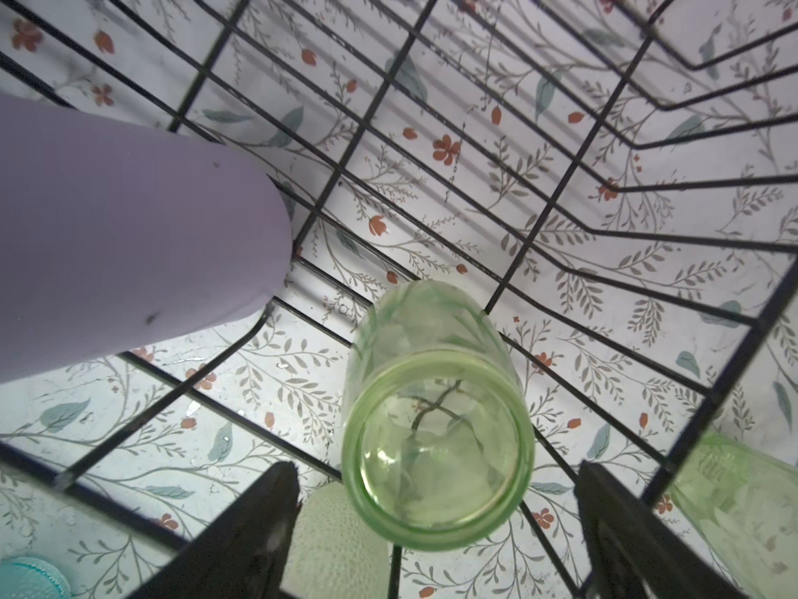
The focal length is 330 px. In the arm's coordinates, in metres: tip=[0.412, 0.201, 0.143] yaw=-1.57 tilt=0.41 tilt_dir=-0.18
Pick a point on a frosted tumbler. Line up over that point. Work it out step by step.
Frosted tumbler: pixel (440, 440)
Spot straight below the gripper: (431, 458)
Error right in the picture ≈ 0.002 m
Error up in the picture ≈ 0.006 m
Picture right, in the arm's axes = (cos(yaw), sin(yaw)) = (cos(-1.57), sin(-1.57)) = (0.001, -1.000)
Picture up, in the arm's axes = (-sin(yaw), cos(yaw)) = (1.000, 0.001)
Move = error right × picture right + error up × picture up = 0.002 × (0.001, -1.000) + 0.006 × (1.000, 0.001) = (0.006, -0.002) m
New position = tip + move = (0.412, 0.201) + (0.006, -0.002) = (0.418, 0.199) m
Distance to move = √(0.006² + (-0.002)²) = 0.006 m
Lined up before the move (within 0.02 m)? 0.006 < 0.02, so yes
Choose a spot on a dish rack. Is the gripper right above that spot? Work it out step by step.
Dish rack: pixel (669, 458)
Spot straight below the gripper: (431, 458)
Error right in the picture ≈ 0.077 m
Error up in the picture ≈ -0.002 m
Picture right, in the arm's axes = (cos(yaw), sin(yaw)) = (cos(-1.57), sin(-1.57)) = (0.001, -1.000)
Picture up, in the arm's axes = (-sin(yaw), cos(yaw)) = (1.000, 0.001)
Move = error right × picture right + error up × picture up = 0.077 × (0.001, -1.000) + (-0.002) × (1.000, 0.001) = (-0.002, -0.077) m
New position = tip + move = (0.412, 0.201) + (-0.002, -0.077) = (0.410, 0.124) m
Distance to move = √((-0.002)² + (-0.077)²) = 0.077 m
Lined up (within 0.02 m)? 0.077 ≥ 0.02, so no
